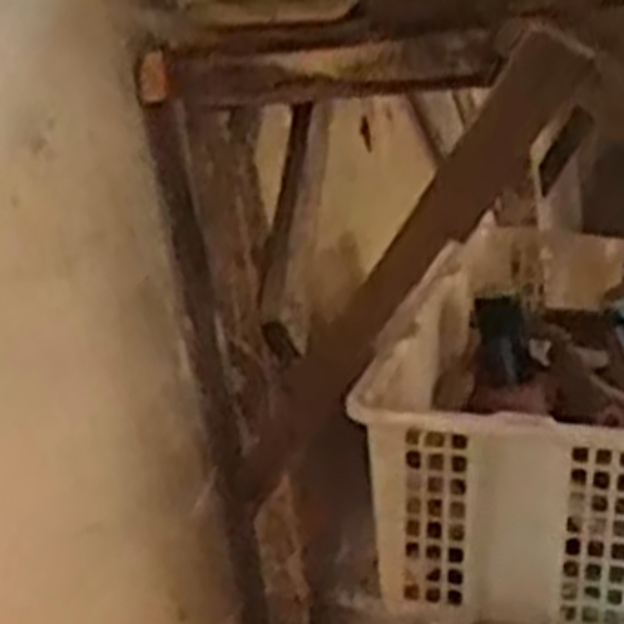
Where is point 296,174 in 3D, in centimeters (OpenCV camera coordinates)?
(-1.2, -10.8, 107.9)

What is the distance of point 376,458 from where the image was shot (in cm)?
92.4

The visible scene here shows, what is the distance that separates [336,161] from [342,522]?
47.3cm

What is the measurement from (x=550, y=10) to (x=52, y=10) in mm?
309

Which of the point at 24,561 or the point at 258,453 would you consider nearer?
the point at 24,561

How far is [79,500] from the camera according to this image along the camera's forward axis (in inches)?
32.86

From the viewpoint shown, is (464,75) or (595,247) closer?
(464,75)

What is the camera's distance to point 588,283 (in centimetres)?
134.5

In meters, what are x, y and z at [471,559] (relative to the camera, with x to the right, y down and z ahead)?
(0.111, 0.173, 0.937)

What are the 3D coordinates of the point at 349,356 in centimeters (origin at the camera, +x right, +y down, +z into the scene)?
(2.7, 3.2, 97.9)

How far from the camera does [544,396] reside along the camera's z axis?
1152 mm

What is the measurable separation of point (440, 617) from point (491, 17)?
0.417 metres

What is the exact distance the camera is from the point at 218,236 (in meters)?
0.986

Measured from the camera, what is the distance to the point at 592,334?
1268 mm

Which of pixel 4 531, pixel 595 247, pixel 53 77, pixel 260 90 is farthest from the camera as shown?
pixel 595 247

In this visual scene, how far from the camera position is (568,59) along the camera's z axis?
0.852 metres

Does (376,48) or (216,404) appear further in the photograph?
(216,404)

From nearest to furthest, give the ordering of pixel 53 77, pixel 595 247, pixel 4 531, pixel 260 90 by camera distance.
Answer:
pixel 4 531, pixel 53 77, pixel 260 90, pixel 595 247

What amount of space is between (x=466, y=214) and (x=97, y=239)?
24.0cm

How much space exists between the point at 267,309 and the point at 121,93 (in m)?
0.180

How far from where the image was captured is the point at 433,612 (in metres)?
0.957

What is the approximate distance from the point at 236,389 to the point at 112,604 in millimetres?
205

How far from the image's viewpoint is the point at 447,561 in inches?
36.96
